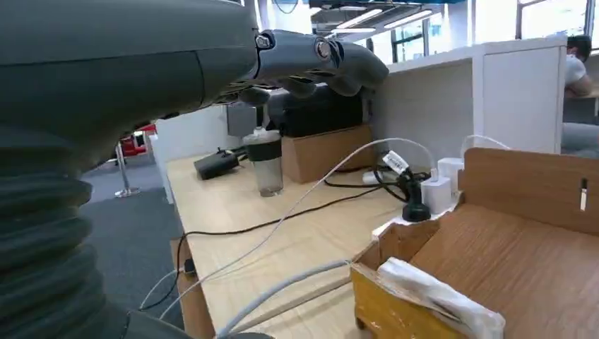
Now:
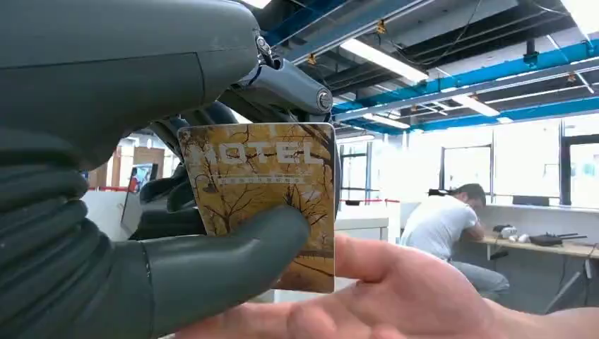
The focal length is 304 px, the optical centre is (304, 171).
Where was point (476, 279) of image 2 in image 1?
[581, 136]
